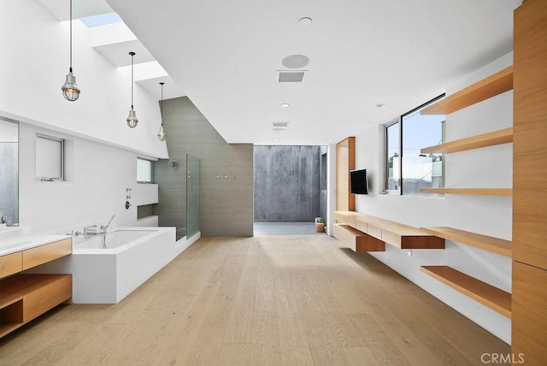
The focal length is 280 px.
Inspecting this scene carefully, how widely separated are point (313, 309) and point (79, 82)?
13.5 ft

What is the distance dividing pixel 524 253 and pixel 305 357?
61.4 inches

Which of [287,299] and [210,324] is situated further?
[287,299]

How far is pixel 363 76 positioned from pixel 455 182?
4.73ft

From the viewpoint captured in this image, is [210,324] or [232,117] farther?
[232,117]

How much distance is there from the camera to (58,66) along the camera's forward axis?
3.27 m

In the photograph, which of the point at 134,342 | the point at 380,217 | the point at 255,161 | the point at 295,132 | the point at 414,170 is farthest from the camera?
the point at 255,161

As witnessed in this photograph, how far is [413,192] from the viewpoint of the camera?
3.85m

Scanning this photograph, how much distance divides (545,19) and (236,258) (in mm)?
4509

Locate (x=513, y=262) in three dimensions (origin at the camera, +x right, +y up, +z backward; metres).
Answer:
(1.42, -0.47, -1.63)

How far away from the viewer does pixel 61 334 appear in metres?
2.34

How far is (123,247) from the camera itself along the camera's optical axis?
3.24 metres

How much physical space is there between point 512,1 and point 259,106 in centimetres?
266

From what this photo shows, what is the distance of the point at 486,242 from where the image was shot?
215cm

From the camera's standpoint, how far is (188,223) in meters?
5.89

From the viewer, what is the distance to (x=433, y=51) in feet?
7.29

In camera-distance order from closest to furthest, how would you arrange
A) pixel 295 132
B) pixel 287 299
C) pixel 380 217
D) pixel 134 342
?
pixel 134 342
pixel 287 299
pixel 380 217
pixel 295 132

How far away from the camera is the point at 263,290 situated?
3.34m

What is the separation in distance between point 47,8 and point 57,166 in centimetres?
190

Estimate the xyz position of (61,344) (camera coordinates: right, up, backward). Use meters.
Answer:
(-1.70, -1.29, -2.21)

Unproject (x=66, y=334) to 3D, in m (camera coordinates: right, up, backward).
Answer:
(-1.76, -1.29, -2.34)

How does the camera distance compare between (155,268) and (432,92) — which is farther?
(155,268)

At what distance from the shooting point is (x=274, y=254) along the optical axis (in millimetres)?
5105
